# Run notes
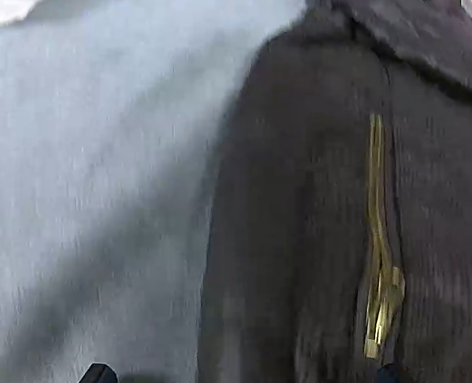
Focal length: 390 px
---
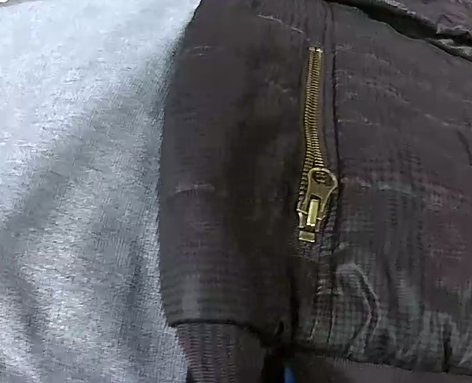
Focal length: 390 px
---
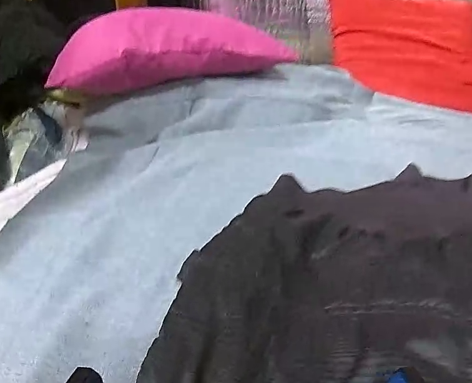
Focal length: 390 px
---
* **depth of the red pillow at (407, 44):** 81.2 cm
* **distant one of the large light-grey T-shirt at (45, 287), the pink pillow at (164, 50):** The pink pillow
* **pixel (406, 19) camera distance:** 82.9 cm
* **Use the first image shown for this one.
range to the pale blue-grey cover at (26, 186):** 15.4 cm
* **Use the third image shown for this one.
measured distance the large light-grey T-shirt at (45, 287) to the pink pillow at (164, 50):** 39.7 cm
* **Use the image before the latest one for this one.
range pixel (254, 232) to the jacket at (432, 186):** 9.5 cm
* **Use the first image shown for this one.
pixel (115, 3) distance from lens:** 29.0 cm
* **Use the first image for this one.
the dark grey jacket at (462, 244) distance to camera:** 16.2 cm
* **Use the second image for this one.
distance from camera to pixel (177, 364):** 12.0 cm
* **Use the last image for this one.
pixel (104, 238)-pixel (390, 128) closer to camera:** Pixel (104, 238)
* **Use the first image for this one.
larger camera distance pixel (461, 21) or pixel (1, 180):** Pixel (461, 21)
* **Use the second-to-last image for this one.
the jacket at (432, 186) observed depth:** 16.4 cm
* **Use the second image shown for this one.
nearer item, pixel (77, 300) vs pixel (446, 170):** Pixel (77, 300)
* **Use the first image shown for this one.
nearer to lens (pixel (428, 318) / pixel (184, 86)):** Pixel (428, 318)
